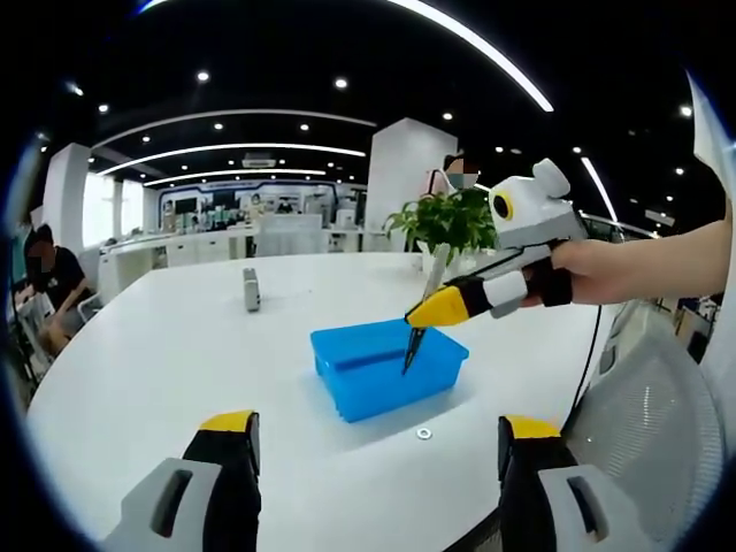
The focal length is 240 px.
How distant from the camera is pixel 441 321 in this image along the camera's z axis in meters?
0.184

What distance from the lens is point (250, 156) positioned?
3.878 meters

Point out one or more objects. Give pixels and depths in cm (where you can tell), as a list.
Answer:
- container (386, 372)
- tweezers (420, 334): 19.9 cm

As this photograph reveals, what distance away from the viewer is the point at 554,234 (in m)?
0.159

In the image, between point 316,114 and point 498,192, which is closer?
point 498,192

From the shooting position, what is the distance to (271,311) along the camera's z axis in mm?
476

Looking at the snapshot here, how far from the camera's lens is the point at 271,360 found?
0.315m

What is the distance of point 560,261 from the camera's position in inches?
6.30

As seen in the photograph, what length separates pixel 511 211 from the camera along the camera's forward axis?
0.183 metres

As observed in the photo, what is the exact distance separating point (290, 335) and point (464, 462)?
325 mm

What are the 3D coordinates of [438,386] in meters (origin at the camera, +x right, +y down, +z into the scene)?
(0.071, 0.107, 0.277)

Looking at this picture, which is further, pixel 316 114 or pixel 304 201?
pixel 304 201

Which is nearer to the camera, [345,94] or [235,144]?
[345,94]

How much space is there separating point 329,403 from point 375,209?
3.508 meters

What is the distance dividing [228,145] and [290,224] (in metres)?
3.441

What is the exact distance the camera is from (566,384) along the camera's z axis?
0.286m

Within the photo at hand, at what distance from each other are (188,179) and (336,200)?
3518 millimetres

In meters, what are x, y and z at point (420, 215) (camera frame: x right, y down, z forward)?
(0.132, -0.274, 0.760)
